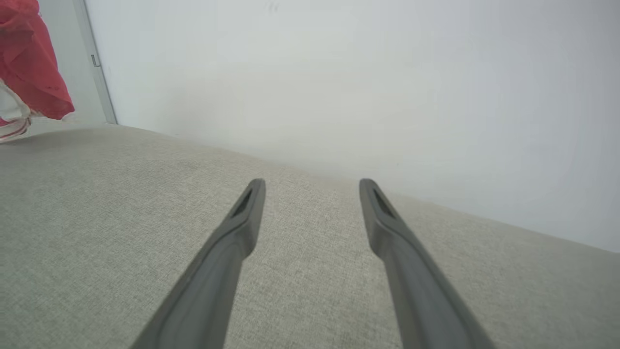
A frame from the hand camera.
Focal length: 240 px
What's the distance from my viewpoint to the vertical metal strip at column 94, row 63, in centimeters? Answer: 73.7
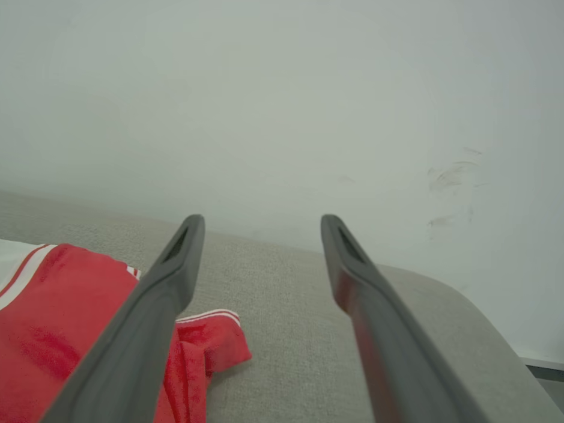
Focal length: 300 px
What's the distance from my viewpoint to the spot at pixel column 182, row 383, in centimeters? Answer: 19.3
